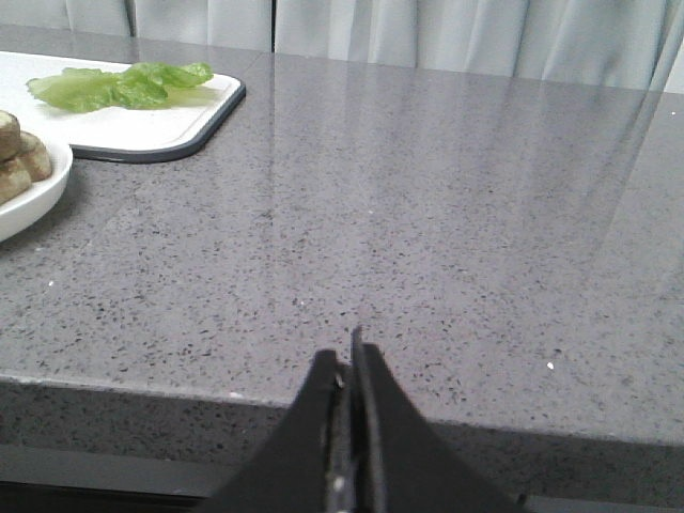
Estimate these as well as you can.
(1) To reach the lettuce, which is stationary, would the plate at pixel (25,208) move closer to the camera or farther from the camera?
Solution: Farther
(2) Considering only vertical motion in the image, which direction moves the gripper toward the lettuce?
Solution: Up
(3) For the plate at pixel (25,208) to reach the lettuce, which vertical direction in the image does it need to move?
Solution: Up
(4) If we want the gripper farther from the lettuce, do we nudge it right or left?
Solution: Right
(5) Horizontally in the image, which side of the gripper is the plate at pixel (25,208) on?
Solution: Left
